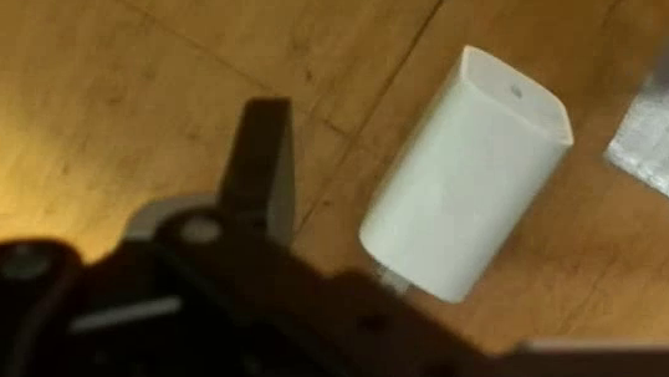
> how far apart pixel (346, 240) and pixel (305, 346)
Measure in inches.
6.1
> Could you estimate how far pixel (506, 276) is from the camera, in inches?
9.4
> Give me the depth of pixel (157, 310). Measure in inches.
4.5
> Estimate how far from the lens pixel (305, 346) is. Measure in inches.
3.5
> Camera distance of pixel (4, 37), in inches?
9.5
> More than 5 in between the camera and pixel (31, 19)? (yes/no)
Yes
> If you stretched a string from pixel (506, 276) straight to pixel (4, 37), how long would it be, in inches?
5.7
> What is the Euclidean distance between pixel (157, 310) and pixel (399, 96), in inches?
5.0
